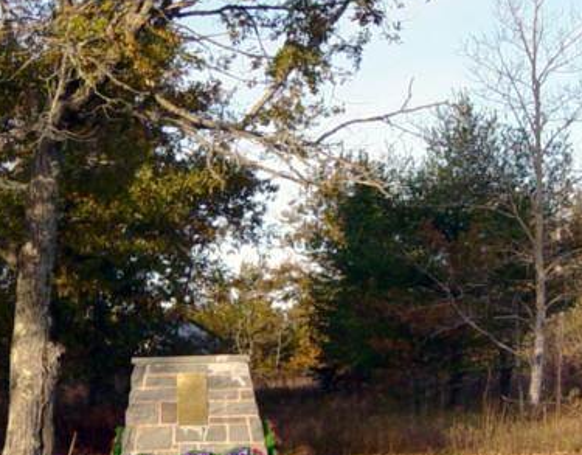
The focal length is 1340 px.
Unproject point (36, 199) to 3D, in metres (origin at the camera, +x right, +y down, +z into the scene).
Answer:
(-3.91, -0.43, 20.55)

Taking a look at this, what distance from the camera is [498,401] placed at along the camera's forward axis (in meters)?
37.3

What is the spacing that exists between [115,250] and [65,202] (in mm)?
3981

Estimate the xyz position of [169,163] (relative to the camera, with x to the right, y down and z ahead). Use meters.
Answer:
(-2.80, -1.47, 31.08)

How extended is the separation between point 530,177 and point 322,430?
10.9 metres

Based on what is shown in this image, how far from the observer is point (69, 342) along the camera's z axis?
37.5 m

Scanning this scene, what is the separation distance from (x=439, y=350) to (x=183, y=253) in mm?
9121

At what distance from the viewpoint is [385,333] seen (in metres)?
39.6

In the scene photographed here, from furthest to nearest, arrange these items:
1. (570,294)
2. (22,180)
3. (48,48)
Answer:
1. (570,294)
2. (22,180)
3. (48,48)

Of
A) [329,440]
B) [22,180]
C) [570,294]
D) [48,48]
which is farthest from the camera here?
[570,294]

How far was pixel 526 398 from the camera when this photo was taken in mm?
40071

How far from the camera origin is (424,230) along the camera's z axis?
3910 centimetres

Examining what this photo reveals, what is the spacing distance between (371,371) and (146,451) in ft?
101

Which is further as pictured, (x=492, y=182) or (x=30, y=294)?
(x=492, y=182)

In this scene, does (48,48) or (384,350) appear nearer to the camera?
(48,48)

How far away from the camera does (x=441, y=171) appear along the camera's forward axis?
130ft

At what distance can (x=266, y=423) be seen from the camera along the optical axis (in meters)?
11.4

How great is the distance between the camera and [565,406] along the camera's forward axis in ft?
100

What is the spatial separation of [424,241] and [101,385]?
10657mm

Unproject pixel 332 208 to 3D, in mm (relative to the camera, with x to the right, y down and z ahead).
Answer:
(584, -258, 18825)

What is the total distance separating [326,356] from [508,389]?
580 cm

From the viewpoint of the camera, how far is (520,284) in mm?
38443

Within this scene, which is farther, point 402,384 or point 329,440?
point 402,384
